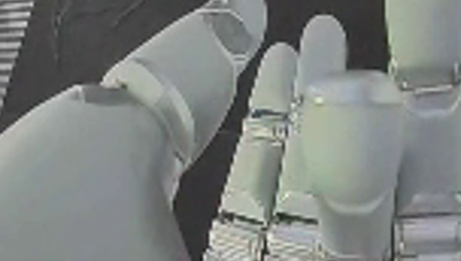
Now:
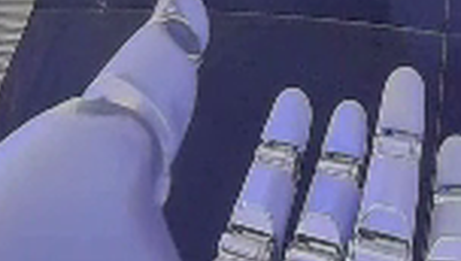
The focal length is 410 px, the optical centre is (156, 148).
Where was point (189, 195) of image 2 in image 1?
out of view
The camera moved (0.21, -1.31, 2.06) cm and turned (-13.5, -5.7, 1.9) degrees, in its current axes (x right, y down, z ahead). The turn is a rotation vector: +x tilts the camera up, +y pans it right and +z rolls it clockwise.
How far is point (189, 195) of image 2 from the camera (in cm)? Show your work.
In image 1: out of view, so can't triangulate
Estimated depth: about 74.5 cm
